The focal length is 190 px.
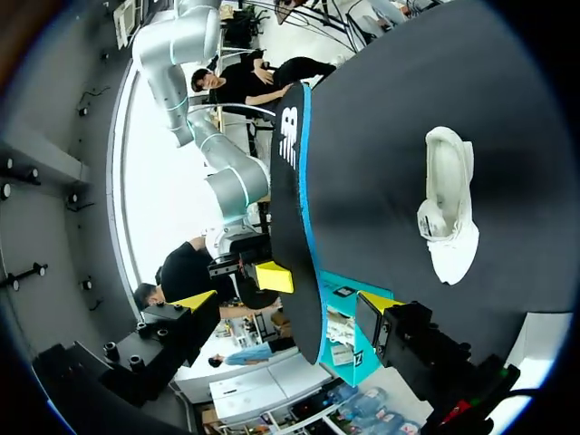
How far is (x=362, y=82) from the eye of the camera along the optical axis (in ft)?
1.282

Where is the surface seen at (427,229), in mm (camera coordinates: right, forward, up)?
(196, 219, -11)

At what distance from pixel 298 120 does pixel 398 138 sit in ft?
1.181

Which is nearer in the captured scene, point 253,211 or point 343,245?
point 343,245

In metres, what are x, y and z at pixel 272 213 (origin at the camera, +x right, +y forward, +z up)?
(-0.015, 0.180, 0.008)

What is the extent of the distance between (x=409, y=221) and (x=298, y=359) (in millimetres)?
3417

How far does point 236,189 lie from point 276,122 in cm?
23.5

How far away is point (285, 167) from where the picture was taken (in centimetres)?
14.7

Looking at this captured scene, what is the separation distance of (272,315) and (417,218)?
348.9 centimetres

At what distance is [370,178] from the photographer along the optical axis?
1.528 ft

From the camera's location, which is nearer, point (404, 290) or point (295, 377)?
point (404, 290)

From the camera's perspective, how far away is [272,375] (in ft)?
8.013

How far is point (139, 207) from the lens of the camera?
2432 mm

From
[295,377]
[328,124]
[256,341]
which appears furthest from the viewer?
[256,341]

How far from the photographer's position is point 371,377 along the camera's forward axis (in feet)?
1.473

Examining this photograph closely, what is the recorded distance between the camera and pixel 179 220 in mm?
2725

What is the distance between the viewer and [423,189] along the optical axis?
0.334 meters
